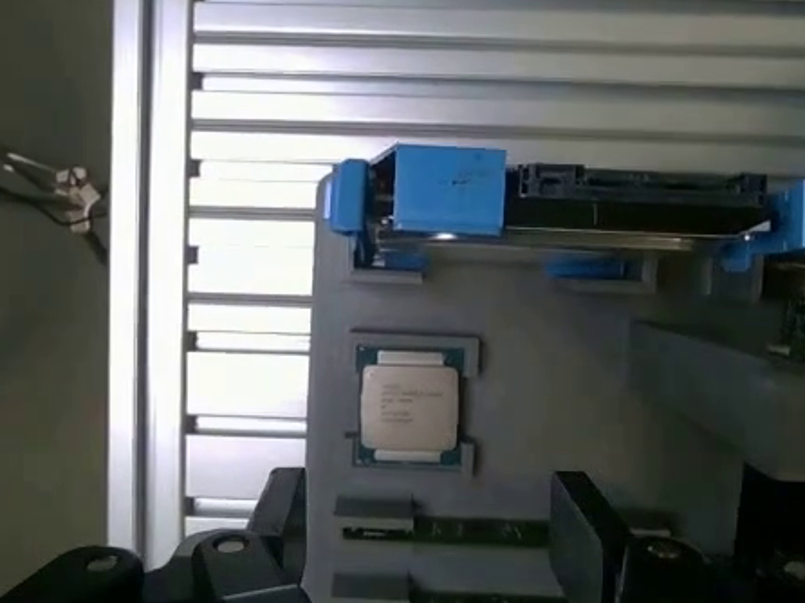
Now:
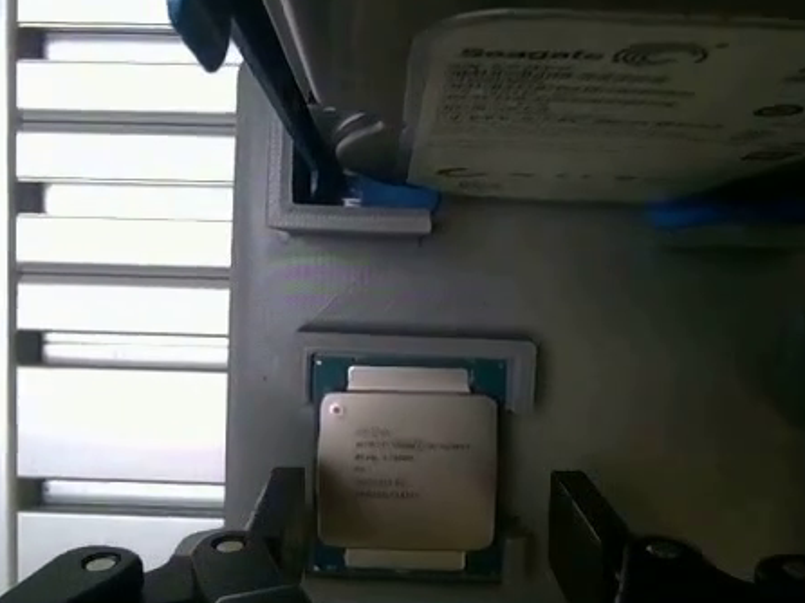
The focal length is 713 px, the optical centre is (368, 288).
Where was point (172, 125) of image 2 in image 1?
[278, 215]
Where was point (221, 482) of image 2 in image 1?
[304, 418]
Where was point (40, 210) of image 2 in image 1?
[200, 262]
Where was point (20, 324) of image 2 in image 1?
[189, 327]
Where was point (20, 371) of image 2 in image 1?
[188, 354]
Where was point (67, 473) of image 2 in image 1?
[213, 412]
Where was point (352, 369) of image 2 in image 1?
[380, 352]
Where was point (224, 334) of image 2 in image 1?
[308, 333]
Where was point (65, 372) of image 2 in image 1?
[214, 355]
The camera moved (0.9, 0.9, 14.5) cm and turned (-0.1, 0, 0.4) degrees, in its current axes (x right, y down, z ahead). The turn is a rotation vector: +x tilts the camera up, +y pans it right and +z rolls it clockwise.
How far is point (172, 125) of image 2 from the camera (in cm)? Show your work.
In image 1: (278, 215)
Lens distortion: small
With the camera's turn undone = (278, 215) rotated by (0.1, 0, -0.4) degrees = (277, 214)
Parallax in x = 277 - 172 = 105 px
Pixels from centre = 277 - 368 = -91 px
Depth = (focal length × move right - pixels from centre × move ahead) / parallax = (713 × 0.9 - (-91) × 14.5) / 105 = (641.7 - (-1319.5)) / 105 = 1961.2 / 105 = 18.7 cm
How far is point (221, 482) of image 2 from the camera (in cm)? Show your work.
In image 1: (304, 418)
Lens distortion: small
With the camera's turn undone = (304, 418) rotated by (0.1, 0, -0.4) degrees = (305, 417)
Parallax in x = 305 - 221 = 84 px
Pixels from centre = 305 - 368 = -63 px
Depth = (focal length × move right - pixels from centre × move ahead) / parallax = (713 × 0.9 - (-63) × 14.5) / 84 = (641.7 - (-913.5)) / 84 = 1555.2 / 84 = 18.5 cm
